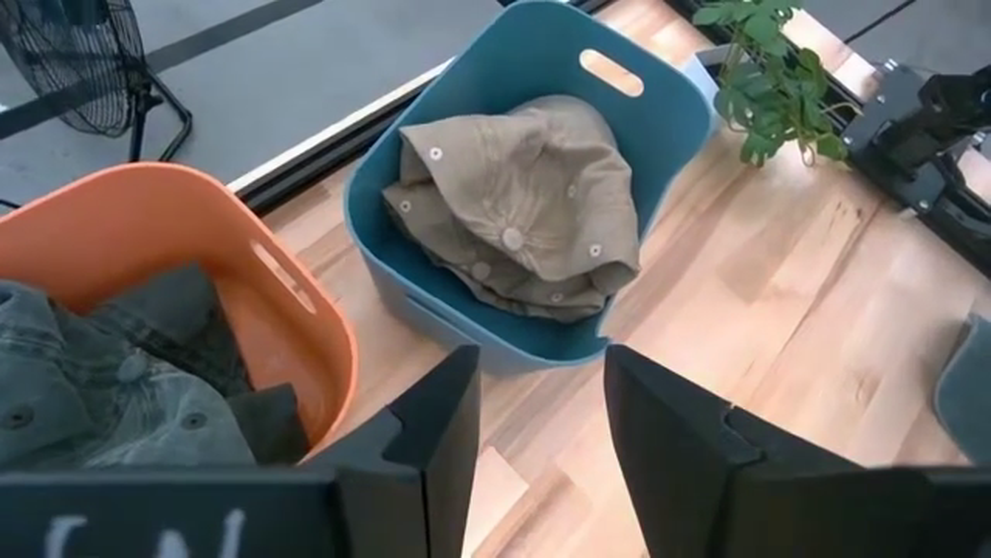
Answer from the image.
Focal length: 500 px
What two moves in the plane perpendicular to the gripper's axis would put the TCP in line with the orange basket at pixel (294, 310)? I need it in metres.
0.146 meters to the left and 0.074 meters down.
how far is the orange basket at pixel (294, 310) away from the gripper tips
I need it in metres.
Approximately 0.263 meters.
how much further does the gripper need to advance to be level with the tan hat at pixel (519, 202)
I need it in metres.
Approximately 0.247 meters.
